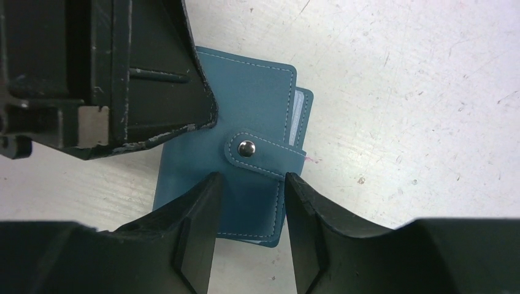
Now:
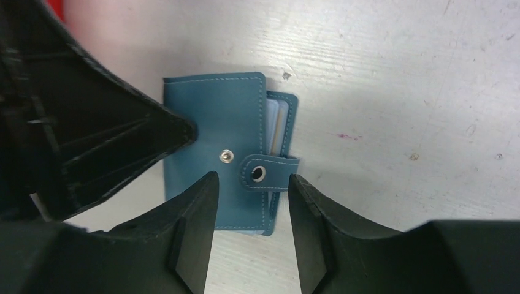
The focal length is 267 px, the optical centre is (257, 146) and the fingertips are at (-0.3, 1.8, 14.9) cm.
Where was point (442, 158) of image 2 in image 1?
[380, 182]
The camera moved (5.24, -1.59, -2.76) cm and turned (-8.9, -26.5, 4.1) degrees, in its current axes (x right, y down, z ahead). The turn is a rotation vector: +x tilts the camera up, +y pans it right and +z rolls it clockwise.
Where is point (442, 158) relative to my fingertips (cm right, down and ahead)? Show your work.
In image 1: (380, 182)
Lens distortion: small
Corrected for the turn = (380, 182) rotated by (8.9, 26.5, -4.1) degrees = (589, 128)
Disparity in x = 589 - 442 = 147 px
Pixels from centre = 589 - 257 = 332 px
Depth = (focal length * move right - pixels from centre * move ahead) / disparity = (267 * 5.24 - 332 * (-2.76)) / 147 = (1399.08 - (-916.32)) / 147 = 2315.4 / 147 = 15.8 cm
Right of the camera: about 11.1 cm
Down from the camera: about 0.7 cm
From the fingertips = (right, down, depth) - fingertips = (11.1, 0.7, 15.8) - (-0.3, 1.8, 14.9) = (11.4, -1.1, 0.9) cm
Would closing now pinch that exact spot? no
